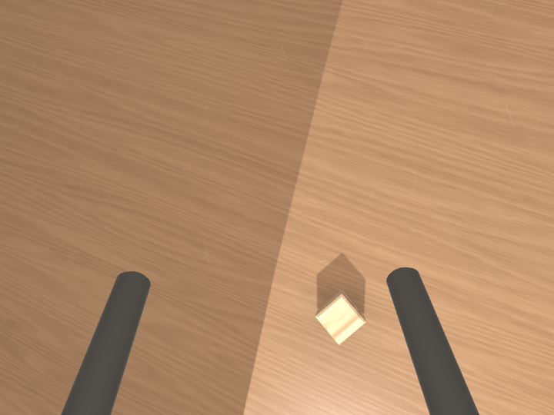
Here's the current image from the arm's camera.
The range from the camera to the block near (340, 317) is 237 mm.
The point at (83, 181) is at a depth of 305 mm.
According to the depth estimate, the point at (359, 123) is 270 mm from the camera.
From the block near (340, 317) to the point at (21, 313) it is 261 mm.
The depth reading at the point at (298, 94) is 280 mm.
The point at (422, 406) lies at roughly 246 mm from the camera.
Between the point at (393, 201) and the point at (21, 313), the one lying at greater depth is the point at (21, 313).
